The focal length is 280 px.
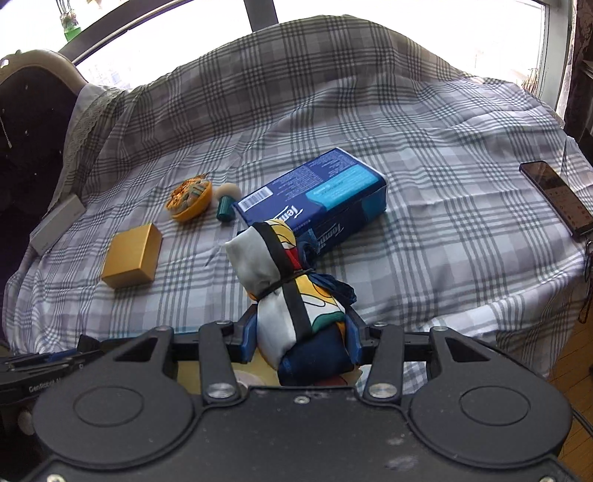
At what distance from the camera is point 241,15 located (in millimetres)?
538

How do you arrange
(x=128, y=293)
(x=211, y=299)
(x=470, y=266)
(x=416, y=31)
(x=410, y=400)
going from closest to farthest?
(x=410, y=400) < (x=470, y=266) < (x=211, y=299) < (x=128, y=293) < (x=416, y=31)

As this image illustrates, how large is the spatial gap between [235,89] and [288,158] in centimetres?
24.8

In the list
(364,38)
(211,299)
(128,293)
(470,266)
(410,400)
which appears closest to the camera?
(410,400)

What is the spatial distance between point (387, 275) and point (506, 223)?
0.193 meters

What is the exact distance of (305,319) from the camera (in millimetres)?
112

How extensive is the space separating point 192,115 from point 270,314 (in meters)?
0.604

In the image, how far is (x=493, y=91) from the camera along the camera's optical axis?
18.36 inches

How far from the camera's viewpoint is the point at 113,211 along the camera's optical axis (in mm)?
495

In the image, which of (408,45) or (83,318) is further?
(408,45)

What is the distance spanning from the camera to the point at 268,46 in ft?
1.597

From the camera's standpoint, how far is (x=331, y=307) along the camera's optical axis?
0.120 metres

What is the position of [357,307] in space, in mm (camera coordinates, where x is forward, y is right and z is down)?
(289, 58, 68)

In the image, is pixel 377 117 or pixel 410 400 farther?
pixel 377 117

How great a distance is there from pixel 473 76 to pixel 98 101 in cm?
100.0

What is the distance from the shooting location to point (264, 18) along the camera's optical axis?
50.3 cm

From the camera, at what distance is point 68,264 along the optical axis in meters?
0.426

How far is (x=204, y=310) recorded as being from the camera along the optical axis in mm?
314

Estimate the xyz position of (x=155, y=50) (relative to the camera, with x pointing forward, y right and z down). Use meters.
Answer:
(0.565, -0.425, -0.553)

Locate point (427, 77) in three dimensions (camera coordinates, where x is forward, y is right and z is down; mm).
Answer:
(553, 310, -417)

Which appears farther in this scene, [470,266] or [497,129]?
[497,129]

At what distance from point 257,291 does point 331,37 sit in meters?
0.593
